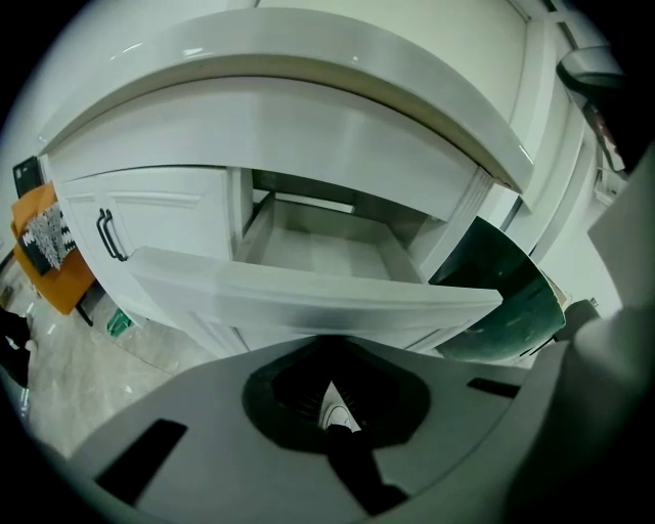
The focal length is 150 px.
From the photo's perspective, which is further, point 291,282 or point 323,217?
point 323,217

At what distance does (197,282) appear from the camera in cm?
7.3

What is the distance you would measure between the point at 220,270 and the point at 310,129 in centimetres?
14.0

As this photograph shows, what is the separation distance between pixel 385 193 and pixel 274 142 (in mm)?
130

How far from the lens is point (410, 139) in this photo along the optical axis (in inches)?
4.79

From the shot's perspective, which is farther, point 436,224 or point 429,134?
point 436,224

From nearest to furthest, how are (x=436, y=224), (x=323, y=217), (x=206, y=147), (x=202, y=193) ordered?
(x=206, y=147)
(x=202, y=193)
(x=436, y=224)
(x=323, y=217)

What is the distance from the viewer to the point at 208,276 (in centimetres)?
7.5

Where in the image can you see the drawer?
(306, 291)

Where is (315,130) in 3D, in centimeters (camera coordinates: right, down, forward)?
(-1.1, -11.9, 11.7)

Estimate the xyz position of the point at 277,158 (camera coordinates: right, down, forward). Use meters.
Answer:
(-0.050, -0.101, 0.133)

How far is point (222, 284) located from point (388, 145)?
18.2 centimetres

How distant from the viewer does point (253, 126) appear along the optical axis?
107mm

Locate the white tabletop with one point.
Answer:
(306, 61)

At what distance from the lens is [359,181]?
0.508ft

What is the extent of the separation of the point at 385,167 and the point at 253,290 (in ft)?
0.546

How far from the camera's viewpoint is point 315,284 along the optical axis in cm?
8.8

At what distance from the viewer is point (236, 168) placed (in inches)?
5.68

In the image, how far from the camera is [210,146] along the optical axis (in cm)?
11.2
